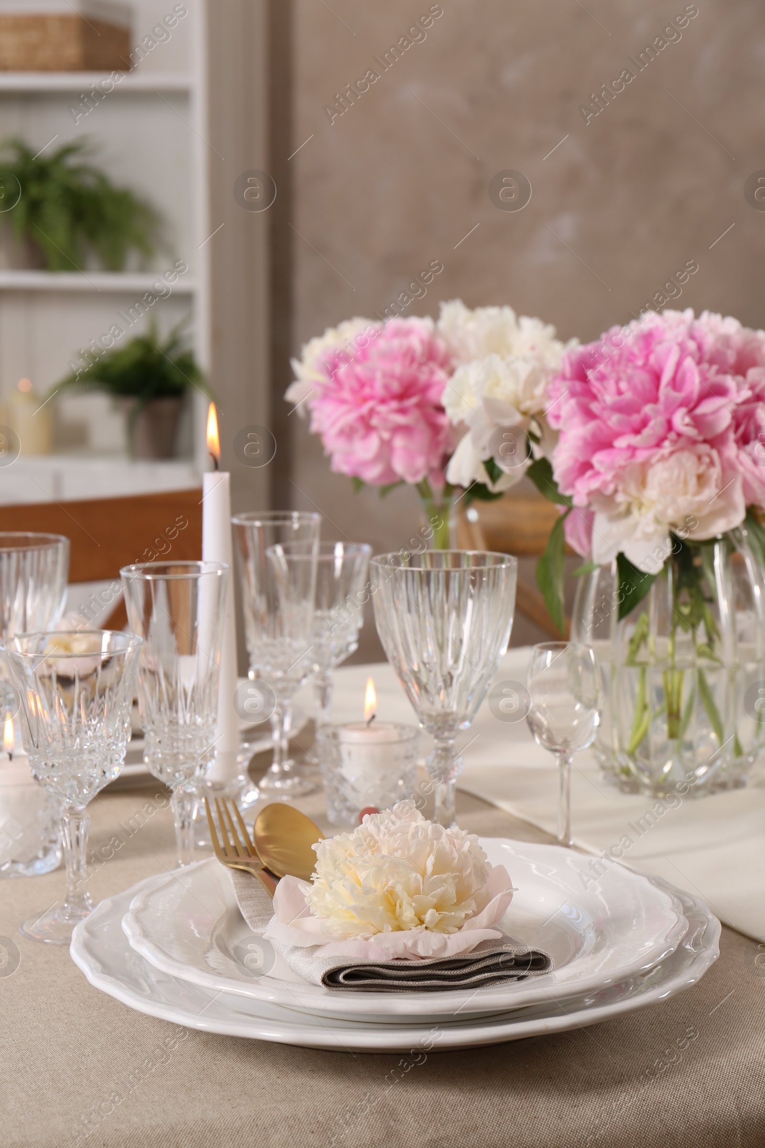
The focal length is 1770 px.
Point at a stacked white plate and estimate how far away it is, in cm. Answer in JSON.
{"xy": [264, 999], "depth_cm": 73.9}
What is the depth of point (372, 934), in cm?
77.2
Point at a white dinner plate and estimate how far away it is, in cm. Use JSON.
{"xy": [323, 1033], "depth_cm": 72.8}
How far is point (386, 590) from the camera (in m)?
0.971
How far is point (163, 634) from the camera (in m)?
0.930
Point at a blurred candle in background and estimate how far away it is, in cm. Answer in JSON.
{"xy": [223, 555], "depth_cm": 105.4}
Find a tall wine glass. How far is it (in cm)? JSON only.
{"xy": [179, 674], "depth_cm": 93.0}
